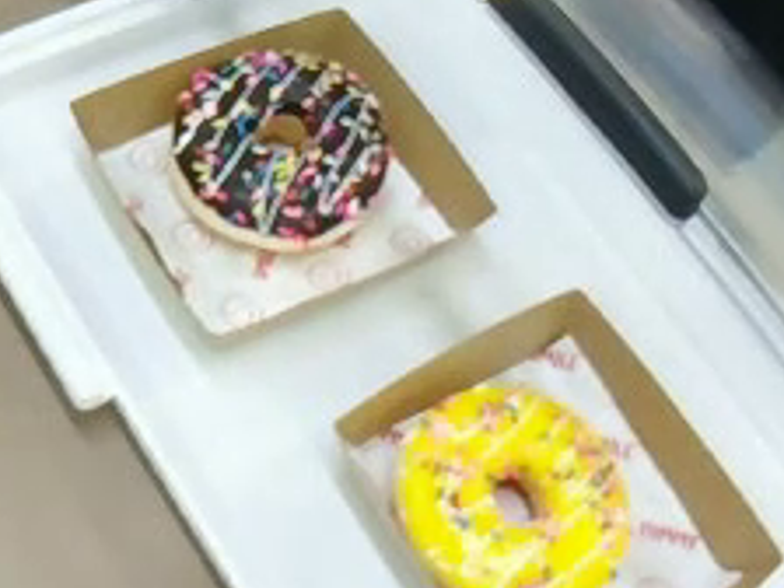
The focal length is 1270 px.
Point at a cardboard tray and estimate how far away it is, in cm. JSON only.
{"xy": [733, 530], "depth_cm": 47.9}
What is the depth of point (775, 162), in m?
0.36
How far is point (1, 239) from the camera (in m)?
0.50
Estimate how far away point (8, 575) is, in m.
0.46
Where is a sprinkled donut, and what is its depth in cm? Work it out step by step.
Pixel: (281, 162)
Opposite edges: (173, 150), (390, 150)
Size in the image = 390 - 173 = 217 px
Physical size ~ 9.1 cm
Depth = focal length * physical size / size in the image = 1270 * 9.1 / 217 = 53.3 cm
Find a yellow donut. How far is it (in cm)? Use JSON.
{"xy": [491, 439], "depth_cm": 46.7}
